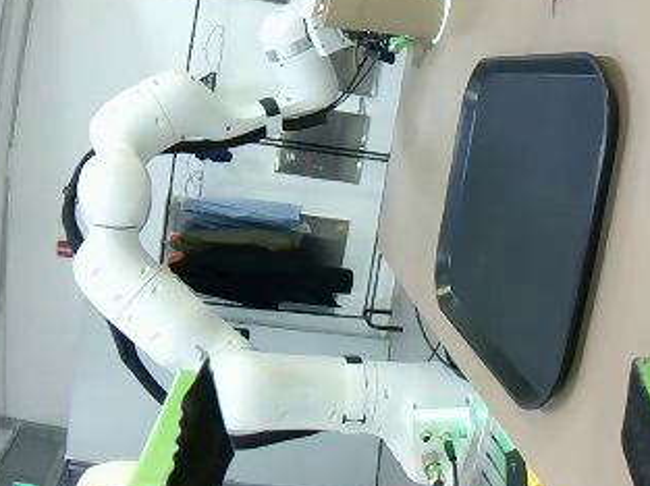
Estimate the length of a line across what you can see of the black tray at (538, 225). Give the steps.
Real span ≈ 26.4 cm
Opposite edges: (498, 381), (554, 55)
Apparent span = √((554 - 498)² + (381 - 55)²) = 331 px
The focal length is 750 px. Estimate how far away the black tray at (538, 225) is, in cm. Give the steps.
Distance from the camera = focal length × real span / apparent span = 750 × 26.4 / 331 = 59.8 cm
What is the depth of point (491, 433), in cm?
97.1
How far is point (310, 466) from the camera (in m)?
4.51
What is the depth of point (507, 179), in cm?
67.0
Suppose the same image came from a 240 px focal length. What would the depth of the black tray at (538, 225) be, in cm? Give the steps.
Distance from the camera = focal length × real span / apparent span = 240 × 26.4 / 331 = 19.1 cm
